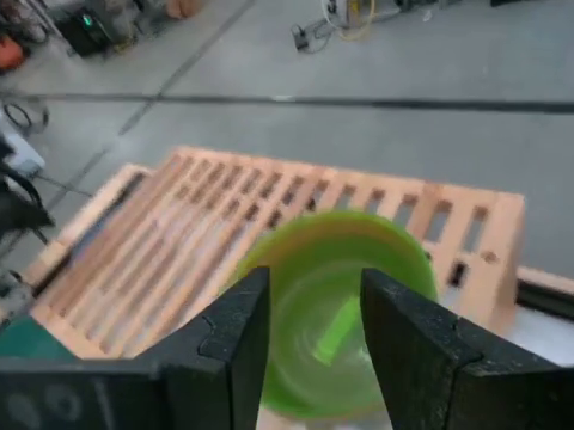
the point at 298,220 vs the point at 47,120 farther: The point at 47,120.
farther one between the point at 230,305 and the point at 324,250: The point at 324,250.
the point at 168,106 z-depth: 109.4in.
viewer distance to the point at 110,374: 1.4in.
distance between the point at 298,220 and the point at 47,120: 156.1in.
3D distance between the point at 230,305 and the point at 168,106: 115.8in.
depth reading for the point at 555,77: 63.4in.
